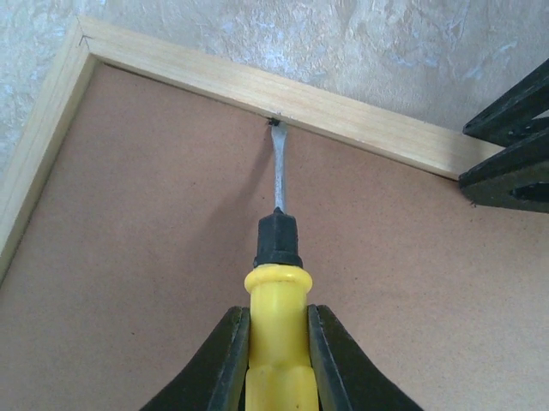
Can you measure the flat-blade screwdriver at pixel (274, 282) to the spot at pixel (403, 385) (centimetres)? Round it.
8 cm
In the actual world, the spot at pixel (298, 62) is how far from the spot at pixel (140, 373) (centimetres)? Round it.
15 cm
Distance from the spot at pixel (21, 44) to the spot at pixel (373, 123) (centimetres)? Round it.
18 cm
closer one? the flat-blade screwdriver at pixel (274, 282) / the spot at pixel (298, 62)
the flat-blade screwdriver at pixel (274, 282)
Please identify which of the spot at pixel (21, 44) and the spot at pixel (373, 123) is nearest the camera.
the spot at pixel (373, 123)
